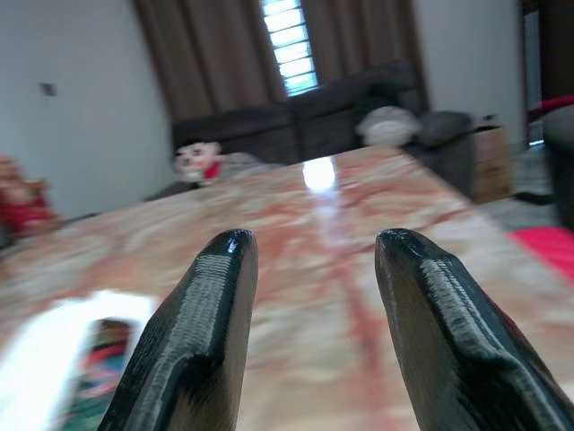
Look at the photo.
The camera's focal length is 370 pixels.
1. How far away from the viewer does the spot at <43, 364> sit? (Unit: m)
0.249
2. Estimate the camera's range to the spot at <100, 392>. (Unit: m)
0.231
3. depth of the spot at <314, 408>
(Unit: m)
0.205
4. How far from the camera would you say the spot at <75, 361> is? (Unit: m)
0.252
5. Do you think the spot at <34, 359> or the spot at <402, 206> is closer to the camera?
spot at <34, 359>
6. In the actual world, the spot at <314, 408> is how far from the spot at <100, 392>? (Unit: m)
0.137
